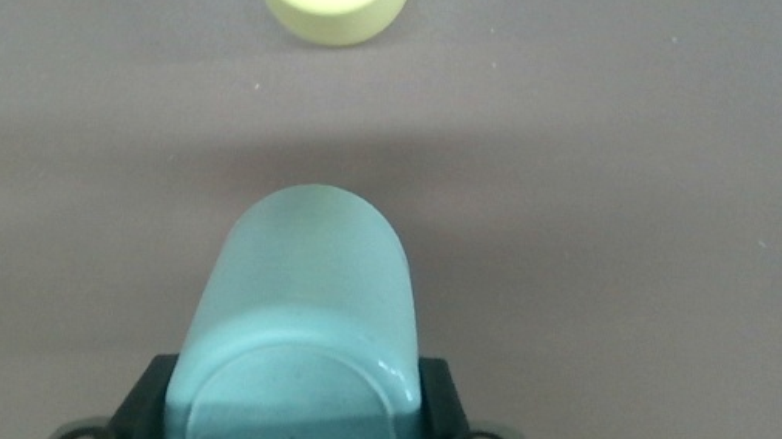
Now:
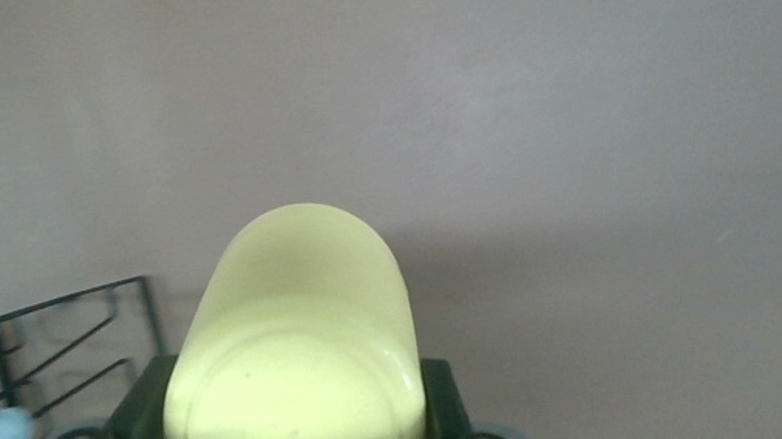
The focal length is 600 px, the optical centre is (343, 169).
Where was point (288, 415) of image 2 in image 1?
moved
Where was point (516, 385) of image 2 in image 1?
[3, 238]
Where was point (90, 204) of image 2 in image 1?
out of view
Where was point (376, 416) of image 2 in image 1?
moved
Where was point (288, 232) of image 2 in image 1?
moved
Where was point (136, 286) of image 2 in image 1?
out of view
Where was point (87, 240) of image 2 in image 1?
out of view
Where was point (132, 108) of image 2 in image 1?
out of view
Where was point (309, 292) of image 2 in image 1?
moved
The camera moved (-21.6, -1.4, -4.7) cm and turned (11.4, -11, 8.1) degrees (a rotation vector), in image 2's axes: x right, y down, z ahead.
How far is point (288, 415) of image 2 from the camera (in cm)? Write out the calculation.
Match in image 1: it moved, so can't triangulate
Depth by eye: about 12.7 cm
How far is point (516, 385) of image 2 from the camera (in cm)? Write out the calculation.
Match in image 1: (3, 238)
Lens distortion: small
Corrected for the turn = (3, 238) rotated by (-11.4, 11, -8.1) degrees = (150, 391)
Parallax in x = 150 - 516 = -366 px
Pixels from centre = 150 - 343 = -193 px
Depth = (focal length * move right - pixels from centre * move ahead) / parallax = (600 * (-21.6) - (-193) * (-4.7)) / (-366) = (-12960 - 907.1) / (-366) = -13867.1 / (-366) = 37.9 cm
